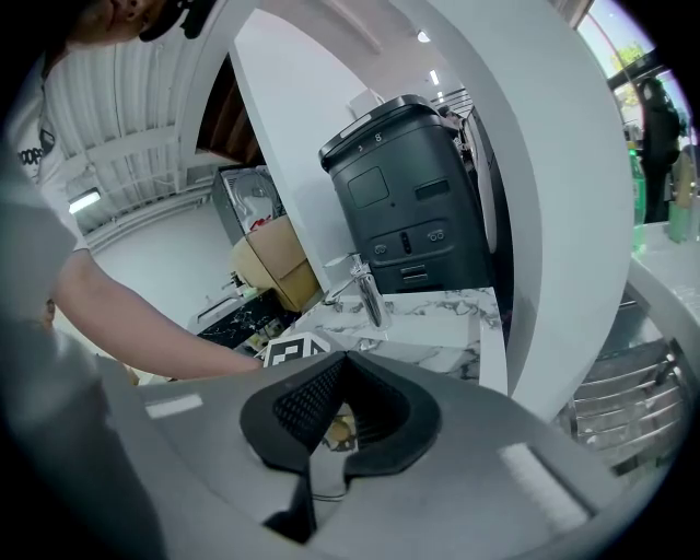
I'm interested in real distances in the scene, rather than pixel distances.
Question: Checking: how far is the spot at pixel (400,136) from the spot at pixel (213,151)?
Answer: 101.4 inches.

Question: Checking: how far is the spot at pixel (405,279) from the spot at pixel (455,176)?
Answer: 17.1 inches.

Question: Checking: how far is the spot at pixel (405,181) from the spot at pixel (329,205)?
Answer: 19.4 inches.

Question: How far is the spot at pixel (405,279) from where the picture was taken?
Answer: 26.7 inches.

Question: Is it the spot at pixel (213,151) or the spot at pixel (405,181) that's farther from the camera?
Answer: The spot at pixel (213,151).

